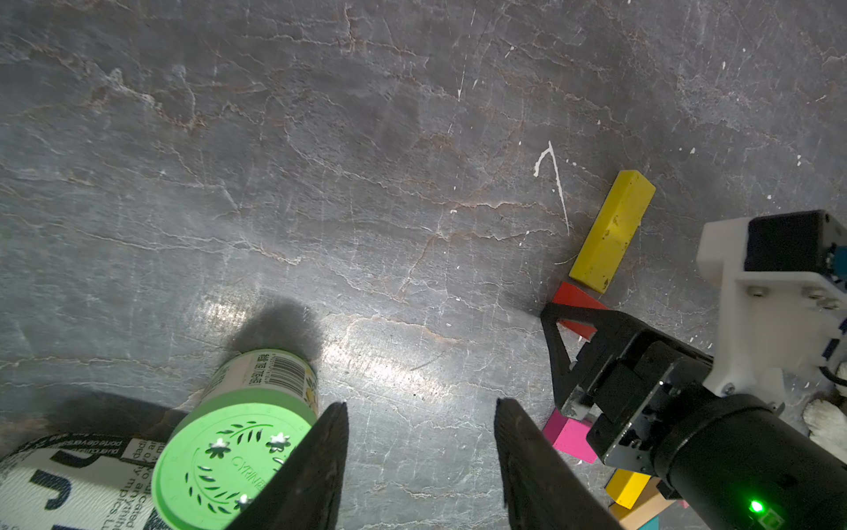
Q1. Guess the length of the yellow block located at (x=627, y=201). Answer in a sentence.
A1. The object referred to as the yellow block located at (x=627, y=201) is roughly 0.089m long.

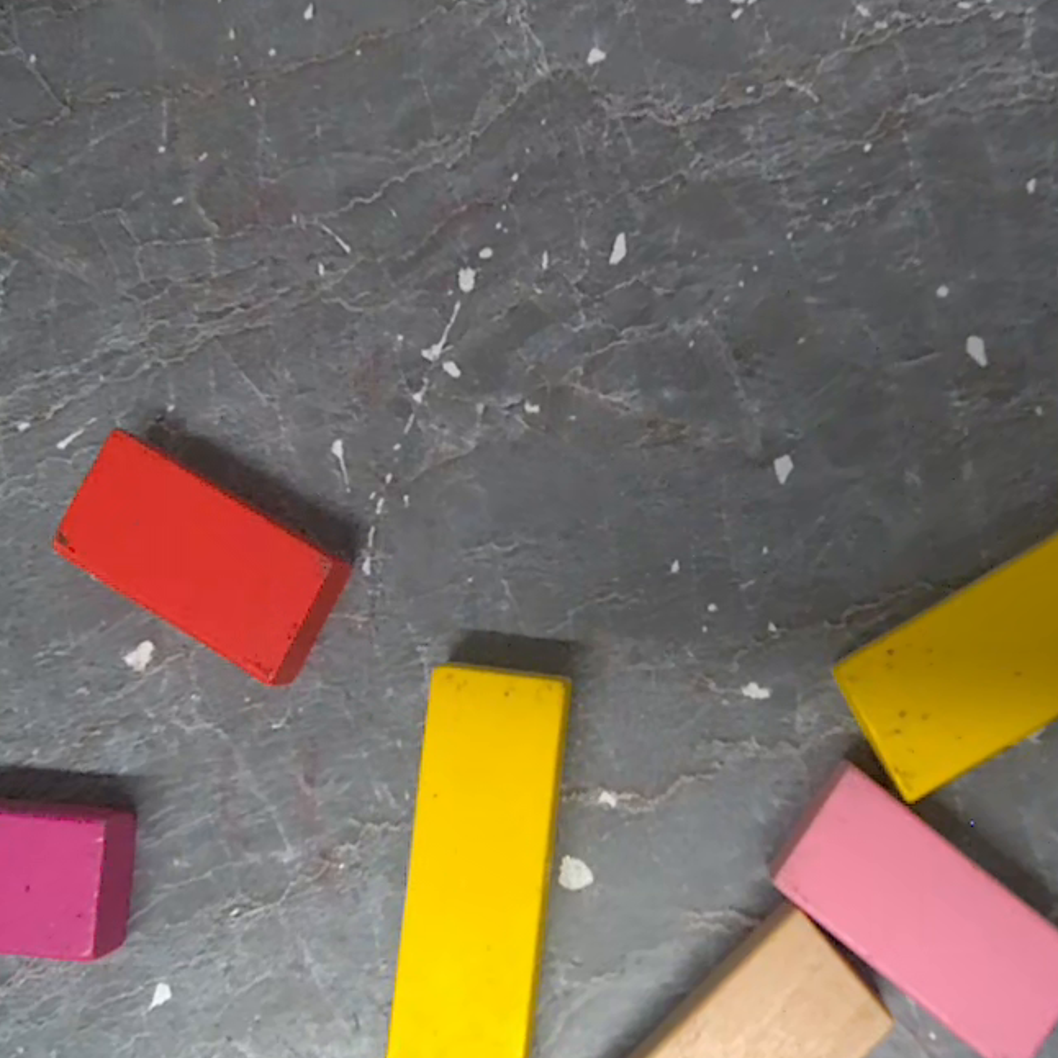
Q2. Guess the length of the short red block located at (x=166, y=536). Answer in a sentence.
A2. The object referred to as the short red block located at (x=166, y=536) is roughly 0.063m long.

